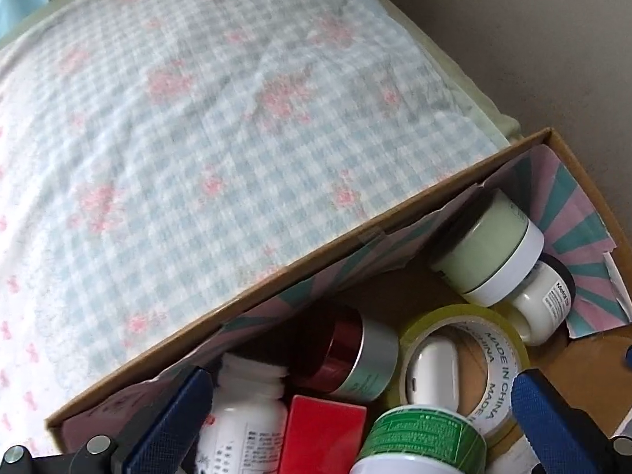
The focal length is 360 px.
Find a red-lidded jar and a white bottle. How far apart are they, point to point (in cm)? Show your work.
Red-lidded jar: pixel (352, 355), depth ≈ 17.8 cm
White bottle: pixel (242, 465), depth ≈ 15.7 cm
Offset across the image ≈ 8.2 cm
Depth offset = 17.8 - 15.7 = 2.1 cm
Total distance = √(offset across the image² + depth offset²) = √(8.2² + 2.1²) = 8.5 cm
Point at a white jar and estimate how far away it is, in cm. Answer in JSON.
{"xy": [543, 302], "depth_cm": 20.3}
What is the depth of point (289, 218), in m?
0.243
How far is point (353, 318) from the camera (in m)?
0.188
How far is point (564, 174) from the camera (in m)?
0.189
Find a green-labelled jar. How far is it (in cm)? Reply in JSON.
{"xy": [416, 470], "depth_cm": 13.4}
